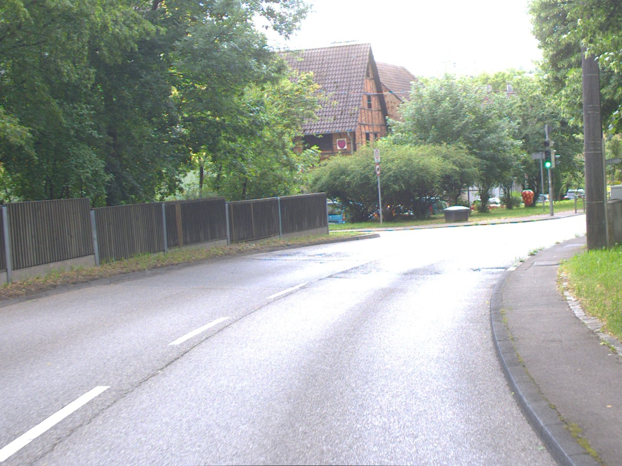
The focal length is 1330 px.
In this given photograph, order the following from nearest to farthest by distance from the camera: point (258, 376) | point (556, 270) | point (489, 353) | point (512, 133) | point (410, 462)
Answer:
1. point (410, 462)
2. point (258, 376)
3. point (489, 353)
4. point (556, 270)
5. point (512, 133)

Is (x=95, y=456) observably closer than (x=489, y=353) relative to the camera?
Yes

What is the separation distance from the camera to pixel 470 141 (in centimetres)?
6758

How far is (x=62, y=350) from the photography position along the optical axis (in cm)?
1341

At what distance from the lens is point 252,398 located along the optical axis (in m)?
10.3

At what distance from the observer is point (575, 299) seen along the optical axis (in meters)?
17.7

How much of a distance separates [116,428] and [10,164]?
56.7ft

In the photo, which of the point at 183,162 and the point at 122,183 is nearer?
the point at 122,183

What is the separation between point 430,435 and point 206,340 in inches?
226

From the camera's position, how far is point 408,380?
442 inches

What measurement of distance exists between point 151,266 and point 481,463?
1727 cm

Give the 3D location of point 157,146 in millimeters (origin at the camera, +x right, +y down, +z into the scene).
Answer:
(-3365, -1893, 29176)

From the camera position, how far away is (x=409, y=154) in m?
61.6

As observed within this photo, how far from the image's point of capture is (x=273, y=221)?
3374 cm

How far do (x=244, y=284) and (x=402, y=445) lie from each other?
14280mm

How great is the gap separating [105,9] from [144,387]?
13.1 m

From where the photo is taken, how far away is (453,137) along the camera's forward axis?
68934mm

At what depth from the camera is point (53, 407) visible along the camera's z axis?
970 centimetres

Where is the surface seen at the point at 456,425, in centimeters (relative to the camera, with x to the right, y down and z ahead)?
(101, 132, 920)

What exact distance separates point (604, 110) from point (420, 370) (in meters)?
14.5

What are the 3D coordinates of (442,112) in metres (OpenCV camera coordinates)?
(6.76, -6.17, 68.69)

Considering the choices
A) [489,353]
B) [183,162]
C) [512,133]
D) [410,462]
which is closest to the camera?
[410,462]
